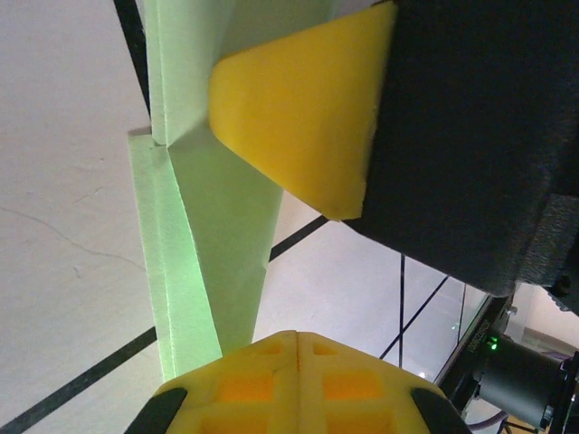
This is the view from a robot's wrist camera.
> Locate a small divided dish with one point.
This image doesn't seem to have a small divided dish in it.
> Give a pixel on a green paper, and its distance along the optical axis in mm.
<213, 235>, 84mm
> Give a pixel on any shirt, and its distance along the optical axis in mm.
I can't tell, because I don't see any shirt.
